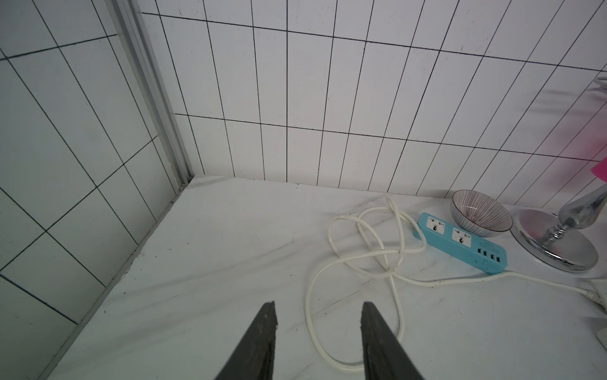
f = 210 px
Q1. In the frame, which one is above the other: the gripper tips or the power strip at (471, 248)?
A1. In the frame, the power strip at (471, 248) is above the gripper tips.

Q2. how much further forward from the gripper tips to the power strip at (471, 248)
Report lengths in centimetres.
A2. 24.5 centimetres more.

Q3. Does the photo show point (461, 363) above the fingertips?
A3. No.

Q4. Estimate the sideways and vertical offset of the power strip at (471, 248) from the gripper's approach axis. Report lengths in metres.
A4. It's 0.291 metres to the right and 0.179 metres down.

